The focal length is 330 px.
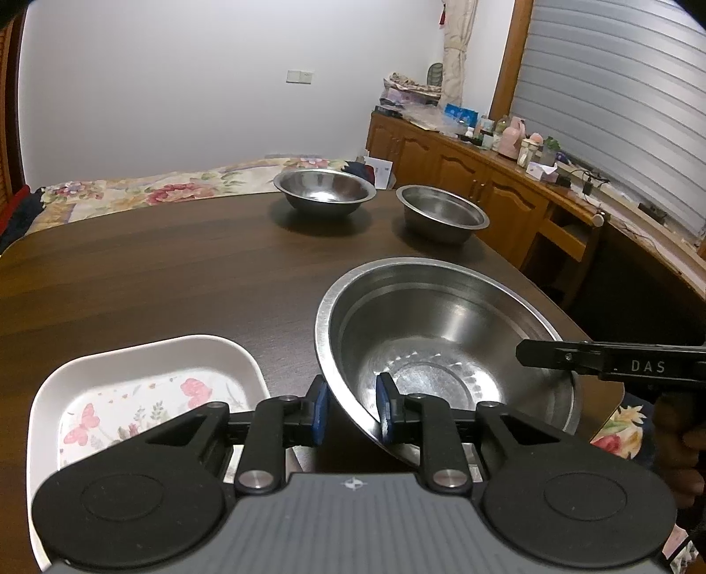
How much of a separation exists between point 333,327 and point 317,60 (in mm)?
2266

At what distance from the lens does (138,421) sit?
15.1 centimetres

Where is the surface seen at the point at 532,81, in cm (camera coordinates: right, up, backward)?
(103.4, 133.9, -139.4)

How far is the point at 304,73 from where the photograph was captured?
174.8 cm

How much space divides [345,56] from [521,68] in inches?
45.68

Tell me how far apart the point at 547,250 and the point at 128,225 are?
1.494 meters

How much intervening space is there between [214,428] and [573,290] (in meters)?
0.870

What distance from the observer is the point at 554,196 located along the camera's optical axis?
1098 millimetres

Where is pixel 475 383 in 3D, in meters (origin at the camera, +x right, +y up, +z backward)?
(0.083, -0.053, -0.217)

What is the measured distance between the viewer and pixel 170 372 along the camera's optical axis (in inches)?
7.28

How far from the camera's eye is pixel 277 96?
178.2cm

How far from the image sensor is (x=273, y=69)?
1.645 meters

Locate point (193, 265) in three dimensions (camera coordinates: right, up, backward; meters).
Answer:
(-0.160, 0.041, -0.292)

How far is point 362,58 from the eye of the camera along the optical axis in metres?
1.809

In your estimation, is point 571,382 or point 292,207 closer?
point 571,382

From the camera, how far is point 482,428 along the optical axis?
0.087m

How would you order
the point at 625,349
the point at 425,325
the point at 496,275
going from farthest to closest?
the point at 496,275 → the point at 425,325 → the point at 625,349

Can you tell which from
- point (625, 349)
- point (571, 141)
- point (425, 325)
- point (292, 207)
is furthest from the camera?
point (571, 141)

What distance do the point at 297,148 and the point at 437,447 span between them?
2353 millimetres

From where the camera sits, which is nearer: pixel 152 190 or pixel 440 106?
pixel 152 190

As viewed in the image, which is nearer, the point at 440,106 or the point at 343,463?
the point at 343,463

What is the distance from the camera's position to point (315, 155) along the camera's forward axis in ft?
7.125

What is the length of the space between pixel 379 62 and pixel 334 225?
2.209 meters
